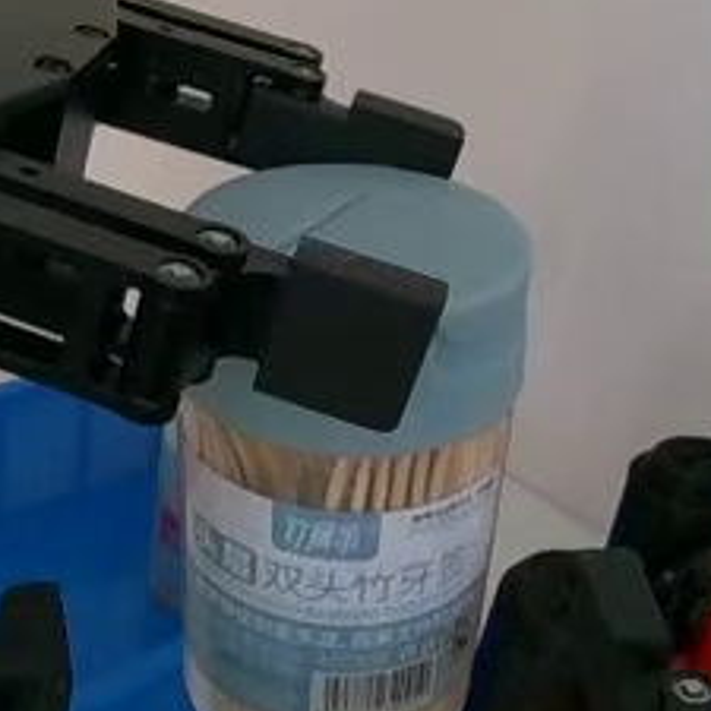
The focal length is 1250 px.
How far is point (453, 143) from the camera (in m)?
0.20
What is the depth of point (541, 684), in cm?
31.2
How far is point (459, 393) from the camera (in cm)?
15.7
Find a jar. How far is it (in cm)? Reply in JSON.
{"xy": [336, 538], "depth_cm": 16.2}
